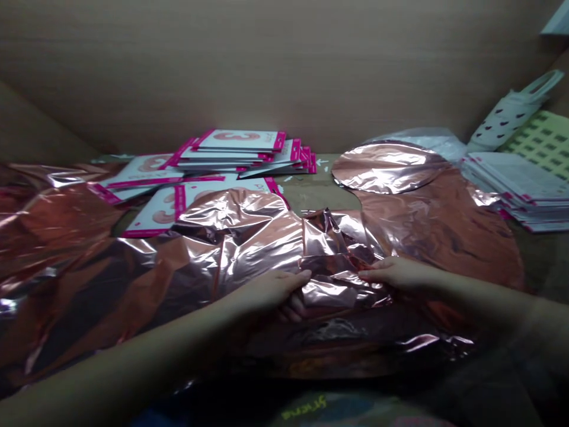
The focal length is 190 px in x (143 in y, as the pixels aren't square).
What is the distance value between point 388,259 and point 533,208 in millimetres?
362

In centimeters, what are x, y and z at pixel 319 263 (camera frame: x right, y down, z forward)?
(5.6, 10.3, 29.3)

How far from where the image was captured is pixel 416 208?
36.8 cm

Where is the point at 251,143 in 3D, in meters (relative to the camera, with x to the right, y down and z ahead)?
(-0.072, -0.222, 0.485)

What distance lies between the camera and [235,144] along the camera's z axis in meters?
0.485

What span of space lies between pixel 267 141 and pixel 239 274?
0.398m

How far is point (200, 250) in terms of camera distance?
1.173 ft

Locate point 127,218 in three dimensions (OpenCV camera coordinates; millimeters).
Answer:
(-296, 12, 464)

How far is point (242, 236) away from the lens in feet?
1.224

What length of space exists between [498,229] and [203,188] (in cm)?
61.8

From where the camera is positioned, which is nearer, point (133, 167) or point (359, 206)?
point (359, 206)

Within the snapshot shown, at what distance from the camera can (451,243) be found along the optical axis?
294 millimetres

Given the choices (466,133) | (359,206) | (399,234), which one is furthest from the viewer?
(466,133)

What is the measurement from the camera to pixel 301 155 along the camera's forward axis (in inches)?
19.53

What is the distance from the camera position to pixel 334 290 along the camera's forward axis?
256 mm

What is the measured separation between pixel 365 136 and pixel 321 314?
0.598 metres

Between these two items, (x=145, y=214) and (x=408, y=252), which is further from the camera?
(x=145, y=214)

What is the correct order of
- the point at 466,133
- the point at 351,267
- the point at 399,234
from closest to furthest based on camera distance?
the point at 351,267
the point at 399,234
the point at 466,133

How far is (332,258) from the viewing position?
29.7 cm

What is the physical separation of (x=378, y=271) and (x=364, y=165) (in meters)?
0.386

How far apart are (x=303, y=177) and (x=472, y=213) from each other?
41.4cm

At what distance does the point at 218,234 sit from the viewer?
0.373 meters

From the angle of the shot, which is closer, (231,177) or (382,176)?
(382,176)
